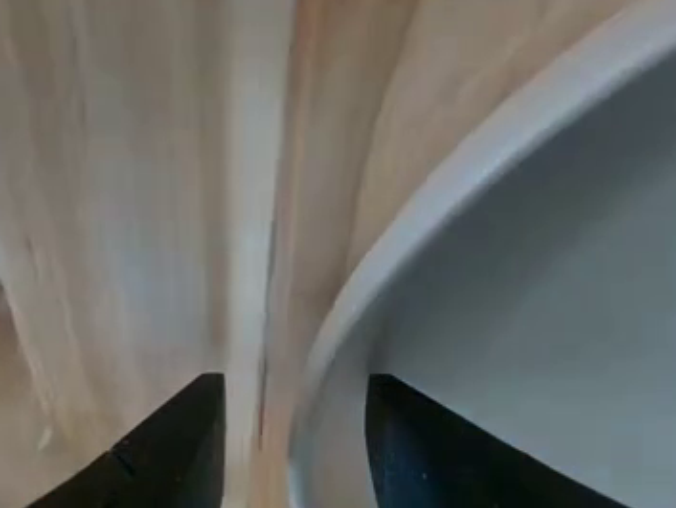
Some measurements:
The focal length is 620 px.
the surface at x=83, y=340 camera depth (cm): 10.9
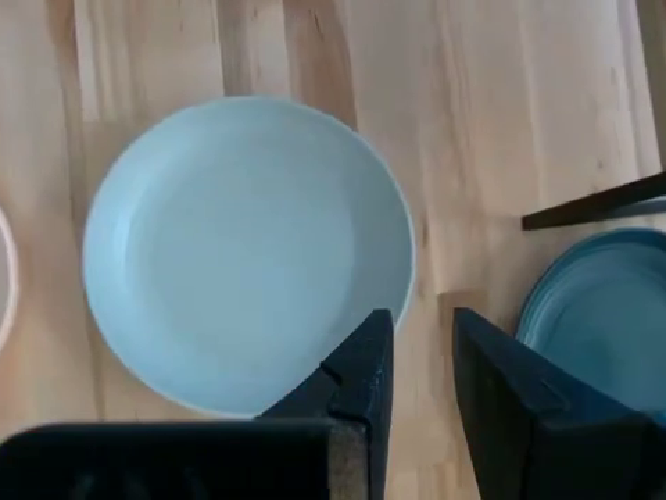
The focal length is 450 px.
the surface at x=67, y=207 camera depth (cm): 30.0
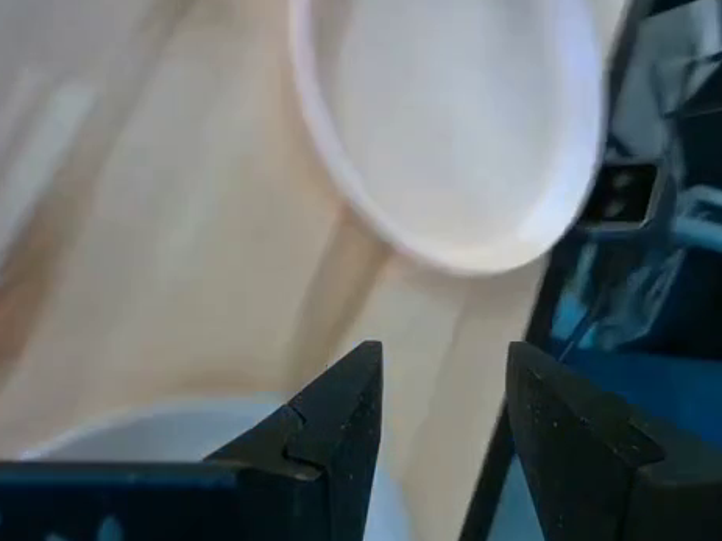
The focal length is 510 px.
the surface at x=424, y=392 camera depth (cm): 24.2
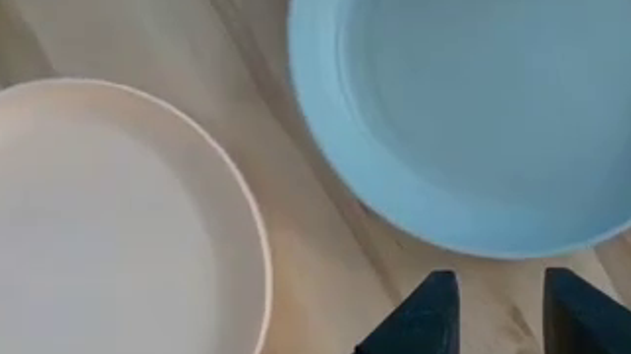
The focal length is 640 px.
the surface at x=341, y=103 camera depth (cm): 30.4
